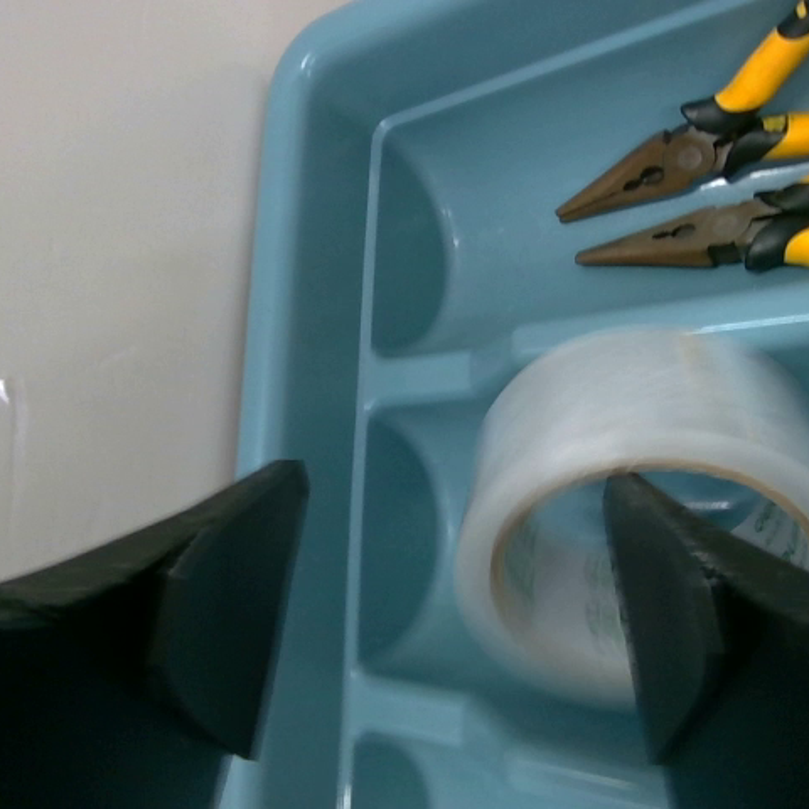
<question>You're trying to reach the blue tray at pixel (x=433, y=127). Move left or right?</question>
<answer>left</answer>
<question>how much do we shift the wrist sideways to center the fingers on the yellow-handled pliers at pixel (x=725, y=135)
Report lengths in centimeters.</question>
<answer>right by 9</answer>
<question>In the approach direction, what's the distance between the fingertips and the yellow-handled pliers at pixel (x=725, y=135) in centimeters? Digits only.</question>
<answer>14</answer>
